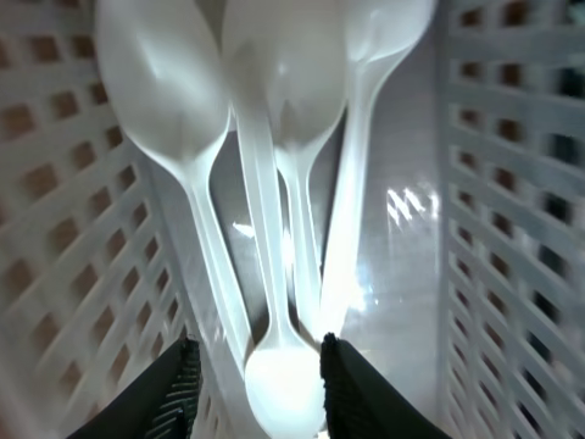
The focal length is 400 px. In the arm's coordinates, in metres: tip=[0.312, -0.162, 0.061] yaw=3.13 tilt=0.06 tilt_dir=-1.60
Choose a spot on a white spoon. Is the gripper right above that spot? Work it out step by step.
White spoon: at (160, 61)
Where the gripper would land: (255, 242)
Gap right in the image ≈ -0.030 m
Gap up in the image ≈ 0.066 m
Image right, in the arm's axes = (cos(yaw), sin(yaw)) = (cos(3.13), sin(3.13)) = (-1.000, 0.012)
Image up, in the arm's axes = (-sin(yaw), cos(yaw)) = (-0.012, -1.000)
Move = gap right × image right + gap up × image up = -0.030 × (-1.000, 0.012) + 0.066 × (-0.012, -1.000) = (0.029, -0.066) m
Target = tip + move = (0.312, -0.162) + (0.029, -0.066) = (0.341, -0.228) m
Distance to move = √(0.029² + (-0.066)²) = 0.072 m
Lined up (within 0.02 m)? 0.072 ≥ 0.02, so no
